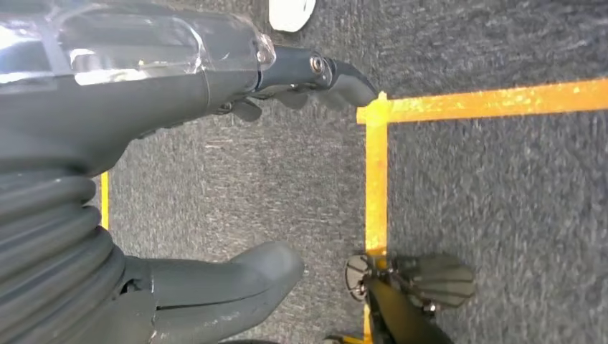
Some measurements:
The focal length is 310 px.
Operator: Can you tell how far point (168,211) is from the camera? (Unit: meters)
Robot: It's about 0.737 meters away.
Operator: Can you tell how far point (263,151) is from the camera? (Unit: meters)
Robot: It's about 0.605 meters away.
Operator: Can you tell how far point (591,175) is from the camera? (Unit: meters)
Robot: It's about 0.391 meters away.
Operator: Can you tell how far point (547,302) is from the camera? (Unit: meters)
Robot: It's about 0.423 meters away.
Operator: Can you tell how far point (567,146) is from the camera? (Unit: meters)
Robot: It's about 0.399 meters away.
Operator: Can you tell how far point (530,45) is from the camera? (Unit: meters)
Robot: It's about 0.408 meters away.
